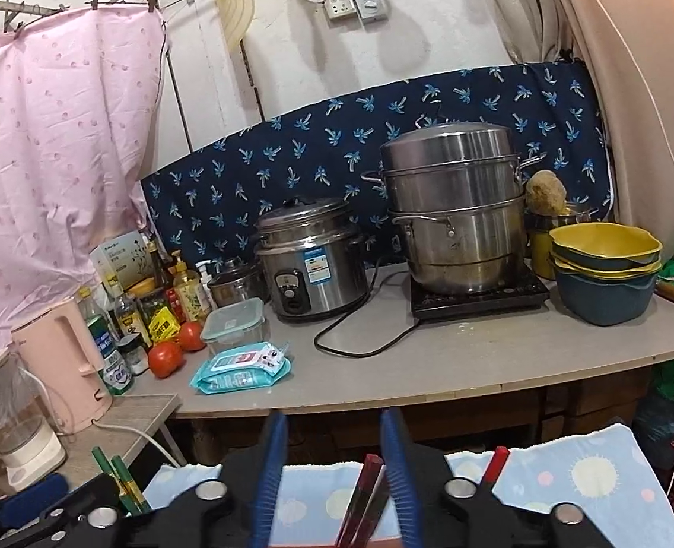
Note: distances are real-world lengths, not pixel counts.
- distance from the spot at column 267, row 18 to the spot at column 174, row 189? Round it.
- 26in
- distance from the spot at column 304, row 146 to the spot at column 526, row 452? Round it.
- 36in
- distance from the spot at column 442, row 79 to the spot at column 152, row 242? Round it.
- 38in
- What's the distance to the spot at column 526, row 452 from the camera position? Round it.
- 15in
